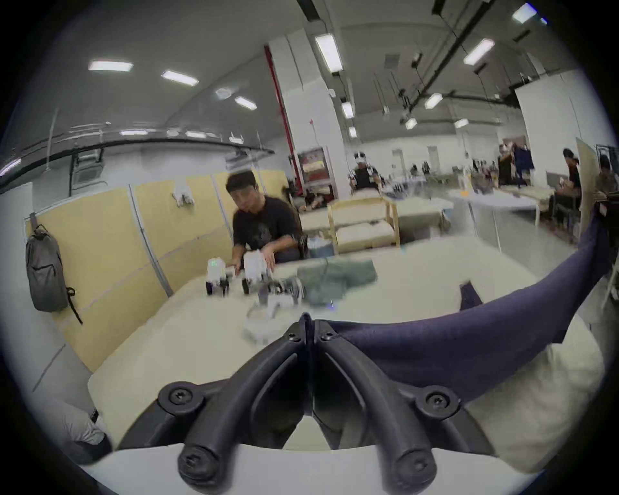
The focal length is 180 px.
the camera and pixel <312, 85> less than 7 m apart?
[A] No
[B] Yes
B
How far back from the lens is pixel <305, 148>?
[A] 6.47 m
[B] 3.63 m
B
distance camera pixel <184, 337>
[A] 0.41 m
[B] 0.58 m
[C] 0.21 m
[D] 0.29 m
B
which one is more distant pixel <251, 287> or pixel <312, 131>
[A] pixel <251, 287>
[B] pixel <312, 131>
B
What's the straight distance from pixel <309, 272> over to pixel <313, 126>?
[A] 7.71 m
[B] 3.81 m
B
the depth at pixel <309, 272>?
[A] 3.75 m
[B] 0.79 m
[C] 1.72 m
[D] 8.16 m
B
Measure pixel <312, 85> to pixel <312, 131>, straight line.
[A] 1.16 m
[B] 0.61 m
A
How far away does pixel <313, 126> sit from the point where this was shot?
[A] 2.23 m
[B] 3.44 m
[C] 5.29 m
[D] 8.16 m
B
